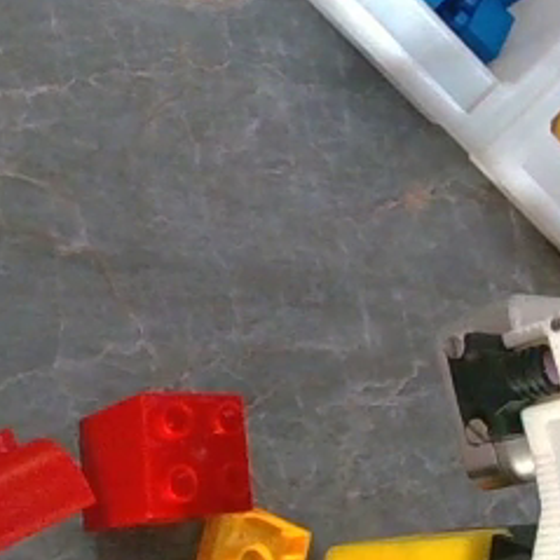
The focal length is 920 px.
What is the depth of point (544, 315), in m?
0.202
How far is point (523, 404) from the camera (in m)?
0.193
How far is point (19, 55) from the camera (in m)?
0.297
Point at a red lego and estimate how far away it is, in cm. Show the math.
Position in the image: (162, 451)
Edge pixels: (158, 395), (169, 521)
Size in pixels = √((169 - 158)² + (521 - 395)²) = 126 px
True size ≈ 3.2 cm
Depth = focal length · true size / size in pixels = 920 · 3.2 / 126 = 23.4 cm
